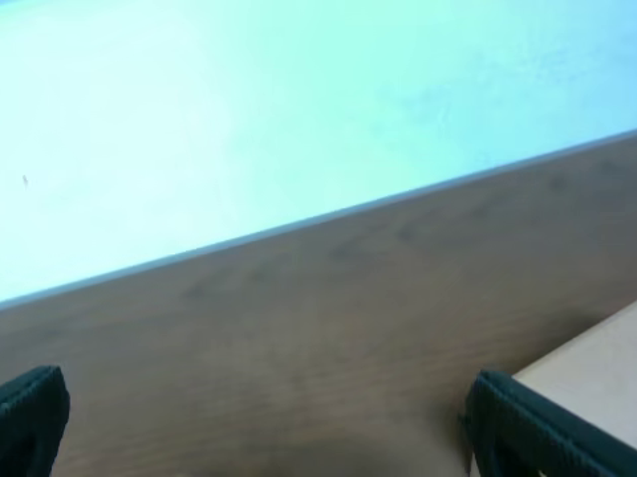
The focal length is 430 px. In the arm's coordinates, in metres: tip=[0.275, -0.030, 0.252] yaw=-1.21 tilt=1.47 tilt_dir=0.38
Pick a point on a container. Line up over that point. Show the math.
Container: pixel (635, 361)
Going straight down, the gripper lands: below the picture
Error right in the picture ≈ 0.200 m
Error up in the picture ≈ 0.120 m
Picture right, in the arm's axes = (cos(yaw), sin(yaw)) = (cos(-1.21), sin(-1.21)) = (0.353, -0.936)
Picture up, in the arm's axes = (-sin(yaw), cos(yaw)) = (0.936, 0.353)
Move = error right * picture right + error up * picture up = 0.200 * (0.353, -0.936) + 0.120 * (0.936, 0.353) = (0.183, -0.145) m
Target = tip + move = (0.275, -0.030) + (0.183, -0.145) = (0.458, -0.175) m
Distance to move = sqrt(0.183^2 + (-0.145)^2) = 0.233 m
Already lined up (within 0.02 m)? 0.233 >= 0.02, so no
